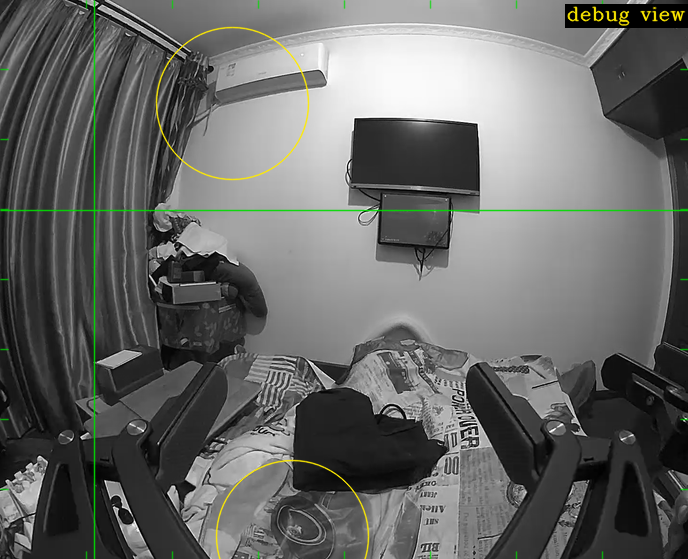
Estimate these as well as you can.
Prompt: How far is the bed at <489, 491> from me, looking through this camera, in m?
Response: Approximately 0.37 metres.

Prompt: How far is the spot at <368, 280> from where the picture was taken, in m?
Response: Approximately 1.70 metres.

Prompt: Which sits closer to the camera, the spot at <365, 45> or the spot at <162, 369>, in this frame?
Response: The spot at <162, 369>.

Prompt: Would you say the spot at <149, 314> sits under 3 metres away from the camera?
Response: Yes.

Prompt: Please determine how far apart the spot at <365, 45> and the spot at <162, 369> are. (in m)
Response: Approximately 2.21 metres.

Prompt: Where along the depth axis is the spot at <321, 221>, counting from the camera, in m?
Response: Approximately 1.72 metres.

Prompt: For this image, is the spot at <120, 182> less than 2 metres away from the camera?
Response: Yes.

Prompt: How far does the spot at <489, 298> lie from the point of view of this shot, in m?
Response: Approximately 1.55 metres.

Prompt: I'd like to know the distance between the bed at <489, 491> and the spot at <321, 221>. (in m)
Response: Approximately 1.58 metres.

